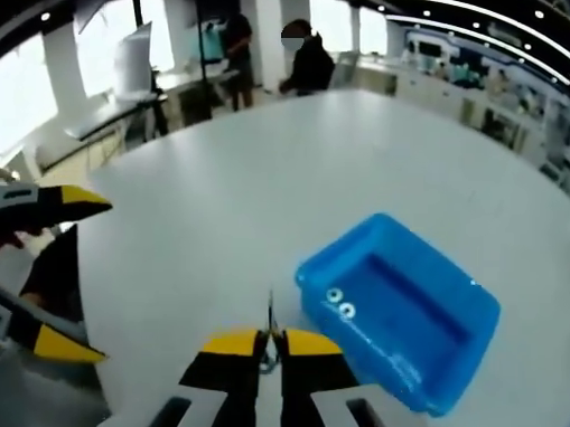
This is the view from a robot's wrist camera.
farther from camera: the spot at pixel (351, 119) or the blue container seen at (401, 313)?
spot at pixel (351, 119)
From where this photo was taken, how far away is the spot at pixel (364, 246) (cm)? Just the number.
25
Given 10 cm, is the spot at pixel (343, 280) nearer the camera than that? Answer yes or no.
no
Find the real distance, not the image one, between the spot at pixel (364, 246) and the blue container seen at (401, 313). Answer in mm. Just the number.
83
